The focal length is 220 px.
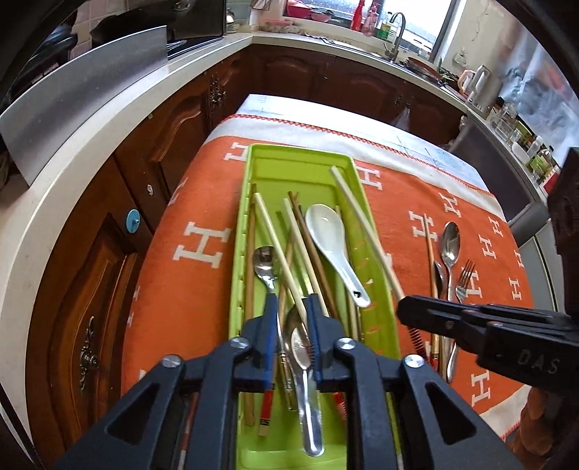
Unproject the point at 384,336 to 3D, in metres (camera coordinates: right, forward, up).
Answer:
(0.073, 0.148, -0.069)

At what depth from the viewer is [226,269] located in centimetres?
19.4

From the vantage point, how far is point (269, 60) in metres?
0.686

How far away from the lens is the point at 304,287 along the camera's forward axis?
0.617 feet

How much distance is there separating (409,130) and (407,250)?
100.1 centimetres

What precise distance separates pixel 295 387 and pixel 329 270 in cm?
11.0

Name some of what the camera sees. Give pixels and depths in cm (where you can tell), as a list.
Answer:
- green utensil tray (300, 159): 24.2 cm
- pale counter (91, 152)
- pale chopstick (279, 253): 19.2 cm
- white ceramic spoon (328, 231): 21.7 cm

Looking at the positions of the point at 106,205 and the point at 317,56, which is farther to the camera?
the point at 317,56

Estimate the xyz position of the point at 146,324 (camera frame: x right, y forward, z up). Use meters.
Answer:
(-0.122, 0.155, -0.068)

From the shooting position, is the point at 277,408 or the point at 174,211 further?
the point at 174,211

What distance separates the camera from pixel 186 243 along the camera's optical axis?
0.654 ft

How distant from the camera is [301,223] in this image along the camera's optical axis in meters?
0.218

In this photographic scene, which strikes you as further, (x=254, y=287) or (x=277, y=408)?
(x=254, y=287)

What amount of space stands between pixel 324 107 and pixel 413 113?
2.426 ft

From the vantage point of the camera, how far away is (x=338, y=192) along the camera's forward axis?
257mm

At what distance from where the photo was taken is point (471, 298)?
0.724ft

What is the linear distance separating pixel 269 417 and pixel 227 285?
0.384ft

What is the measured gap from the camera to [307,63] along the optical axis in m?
0.691
